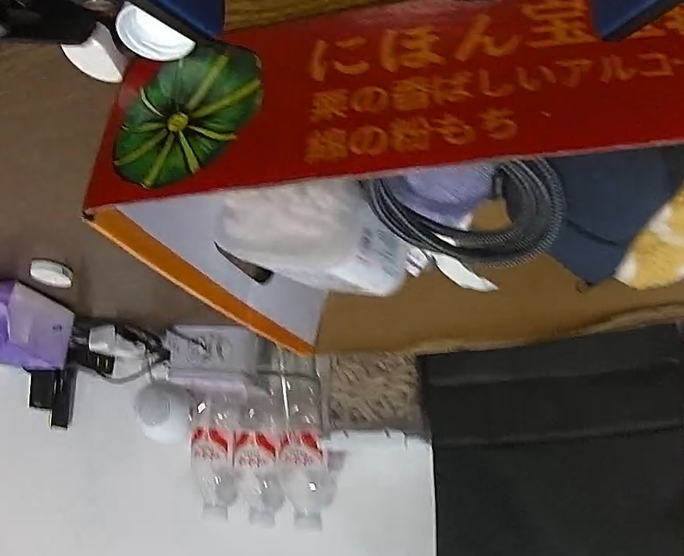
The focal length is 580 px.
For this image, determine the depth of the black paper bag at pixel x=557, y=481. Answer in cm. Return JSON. {"answer_cm": 51.3}
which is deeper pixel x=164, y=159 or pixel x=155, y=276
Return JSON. {"answer": "pixel x=155, y=276"}
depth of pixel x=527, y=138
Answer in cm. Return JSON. {"answer_cm": 14.2}
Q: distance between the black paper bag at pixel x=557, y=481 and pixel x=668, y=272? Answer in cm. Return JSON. {"answer_cm": 32.3}
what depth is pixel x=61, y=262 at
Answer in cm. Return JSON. {"answer_cm": 46.9}
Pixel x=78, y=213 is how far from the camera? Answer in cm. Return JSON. {"answer_cm": 36.8}
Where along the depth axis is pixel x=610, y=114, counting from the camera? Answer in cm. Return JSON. {"answer_cm": 13.6}
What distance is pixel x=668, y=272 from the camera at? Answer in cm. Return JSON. {"answer_cm": 26.3}
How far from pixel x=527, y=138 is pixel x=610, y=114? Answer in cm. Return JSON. {"answer_cm": 2.4}
